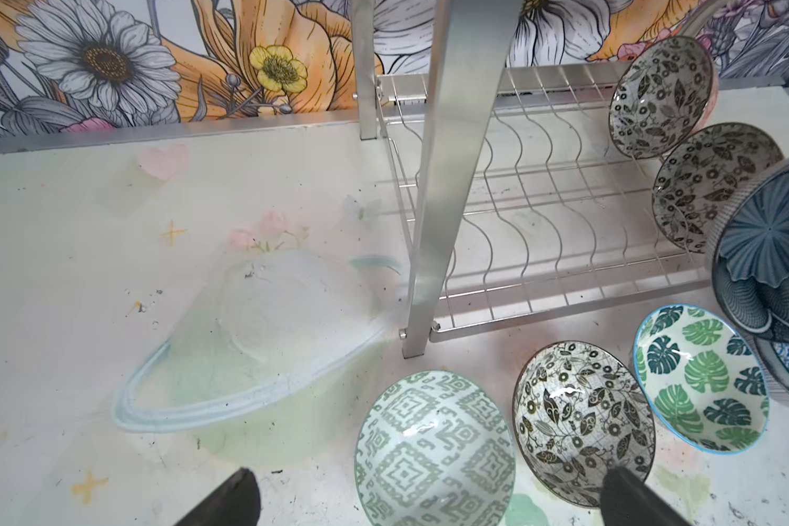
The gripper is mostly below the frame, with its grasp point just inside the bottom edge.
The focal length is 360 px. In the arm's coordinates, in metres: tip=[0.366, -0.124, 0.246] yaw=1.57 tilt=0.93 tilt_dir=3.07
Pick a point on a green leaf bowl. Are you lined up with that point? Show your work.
Green leaf bowl: at (700, 379)
Where the gripper would land if it went straight down: (405, 485)
Error right in the image ≈ 0.290 m
Error up in the image ≈ 0.084 m
Image right, in the arm's axes = (cos(yaw), sin(yaw)) = (cos(1.57), sin(1.57)) = (0.001, 1.000)
Image up, in the arm's axes = (-sin(yaw), cos(yaw)) = (-1.000, 0.001)
Move = error right × image right + error up × image up = 0.290 × (0.001, 1.000) + 0.084 × (-1.000, 0.001) = (-0.084, 0.290) m
Target = tip + move = (0.366, -0.124) + (-0.084, 0.290) = (0.282, 0.166) m
Length of the move = √((-0.084)² + 0.290²) = 0.302 m
Lined up (within 0.02 m)? 0.302 ≥ 0.02, so no
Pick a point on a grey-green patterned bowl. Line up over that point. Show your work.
Grey-green patterned bowl: at (433, 466)
Where the gripper would land if it went straight down: (405, 485)
Error right in the image ≈ 0.024 m
Error up in the image ≈ 0.013 m
Image right, in the arm's axes = (cos(yaw), sin(yaw)) = (cos(1.57), sin(1.57)) = (0.001, 1.000)
Image up, in the arm's axes = (-sin(yaw), cos(yaw)) = (-1.000, 0.001)
Move = error right × image right + error up × image up = 0.024 × (0.001, 1.000) + 0.013 × (-1.000, 0.001) = (-0.013, 0.024) m
Target = tip + move = (0.366, -0.124) + (-0.013, 0.024) = (0.353, -0.100) m
Length of the move = √((-0.013)² + 0.024²) = 0.027 m
Already lined up (within 0.02 m)? 0.027 ≥ 0.02, so no
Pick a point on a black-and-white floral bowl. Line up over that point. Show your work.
Black-and-white floral bowl: at (580, 417)
Where the gripper would land if it went straight down: (405, 485)
Error right in the image ≈ 0.161 m
Error up in the image ≈ 0.050 m
Image right, in the arm's axes = (cos(yaw), sin(yaw)) = (cos(1.57), sin(1.57)) = (0.001, 1.000)
Image up, in the arm's axes = (-sin(yaw), cos(yaw)) = (-1.000, 0.001)
Move = error right × image right + error up × image up = 0.161 × (0.001, 1.000) + 0.050 × (-1.000, 0.001) = (-0.050, 0.161) m
Target = tip + move = (0.366, -0.124) + (-0.050, 0.161) = (0.316, 0.037) m
Length of the move = √((-0.050)² + 0.161²) = 0.169 m
Already lined up (within 0.02 m)? 0.169 ≥ 0.02, so no
